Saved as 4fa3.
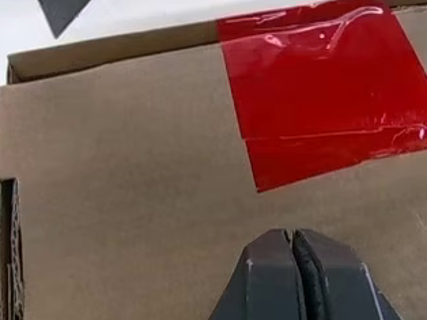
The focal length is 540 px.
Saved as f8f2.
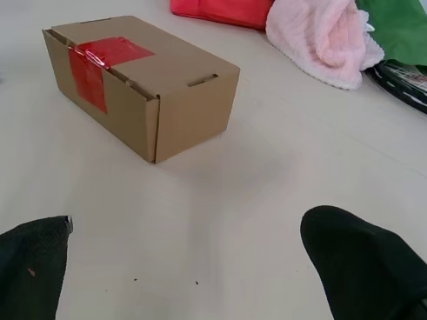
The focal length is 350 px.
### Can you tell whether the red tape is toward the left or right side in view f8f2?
Left.

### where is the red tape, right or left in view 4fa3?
Right.

